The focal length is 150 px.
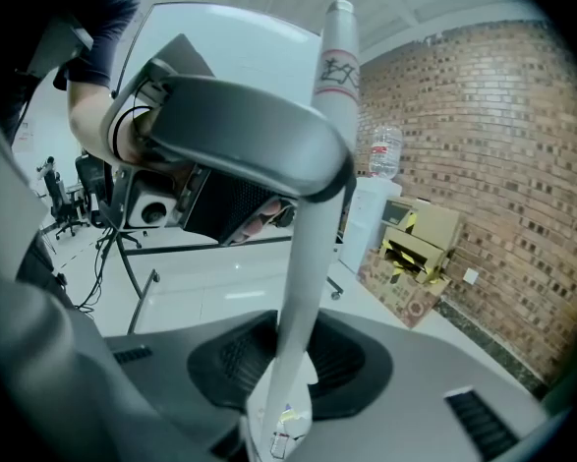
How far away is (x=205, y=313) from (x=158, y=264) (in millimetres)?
706

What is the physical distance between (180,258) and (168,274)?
24.1 cm

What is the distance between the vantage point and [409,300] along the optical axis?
711mm

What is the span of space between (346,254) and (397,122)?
1354 mm

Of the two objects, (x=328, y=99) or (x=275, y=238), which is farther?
(x=275, y=238)

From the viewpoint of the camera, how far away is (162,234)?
157.3 centimetres

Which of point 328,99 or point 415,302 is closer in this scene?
point 328,99

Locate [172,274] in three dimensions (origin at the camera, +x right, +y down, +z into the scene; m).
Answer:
(-0.883, 0.332, 0.945)

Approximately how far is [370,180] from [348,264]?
75.9 cm

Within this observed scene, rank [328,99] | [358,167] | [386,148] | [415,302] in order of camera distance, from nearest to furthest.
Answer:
1. [328,99]
2. [415,302]
3. [386,148]
4. [358,167]

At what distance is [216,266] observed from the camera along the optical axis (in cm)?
112.6

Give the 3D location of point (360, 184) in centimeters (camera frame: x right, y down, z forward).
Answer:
(59.8, -39.1, 113.4)

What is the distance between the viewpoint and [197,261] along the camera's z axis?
3.756 ft

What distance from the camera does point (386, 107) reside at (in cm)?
105.6

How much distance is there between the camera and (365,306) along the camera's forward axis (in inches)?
34.83

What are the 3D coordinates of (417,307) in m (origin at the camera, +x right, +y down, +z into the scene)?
(0.766, 0.458, 0.656)

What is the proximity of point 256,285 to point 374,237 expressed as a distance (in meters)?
0.97

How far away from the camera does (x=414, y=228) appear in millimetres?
760

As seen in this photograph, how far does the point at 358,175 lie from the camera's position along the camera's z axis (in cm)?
156.2

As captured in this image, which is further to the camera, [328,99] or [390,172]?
[390,172]

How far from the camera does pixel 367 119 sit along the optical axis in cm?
130.9

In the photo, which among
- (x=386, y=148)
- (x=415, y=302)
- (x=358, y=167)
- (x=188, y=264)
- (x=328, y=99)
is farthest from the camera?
(x=358, y=167)

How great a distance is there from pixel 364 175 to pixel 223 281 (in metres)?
1.70
